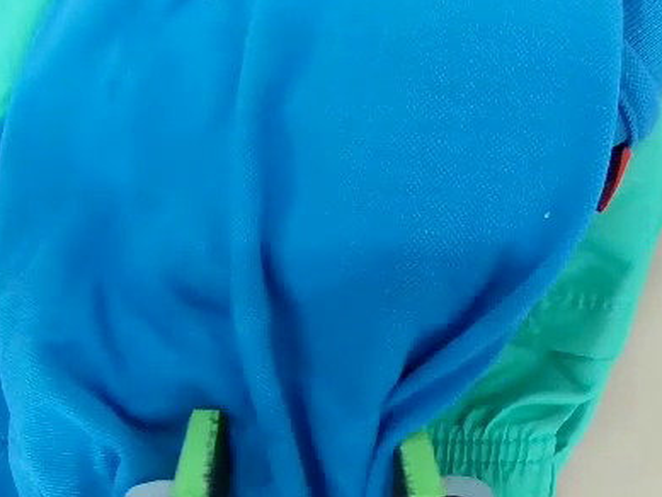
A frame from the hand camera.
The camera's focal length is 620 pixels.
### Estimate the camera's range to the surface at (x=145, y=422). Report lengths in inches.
5.5 inches

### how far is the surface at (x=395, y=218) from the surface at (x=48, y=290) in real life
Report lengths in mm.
92 millimetres

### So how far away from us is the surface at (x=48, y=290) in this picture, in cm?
14.9 centimetres

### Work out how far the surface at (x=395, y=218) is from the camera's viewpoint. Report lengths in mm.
121 millimetres

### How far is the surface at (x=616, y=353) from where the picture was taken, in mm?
164 millimetres

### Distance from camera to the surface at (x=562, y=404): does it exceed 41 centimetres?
No

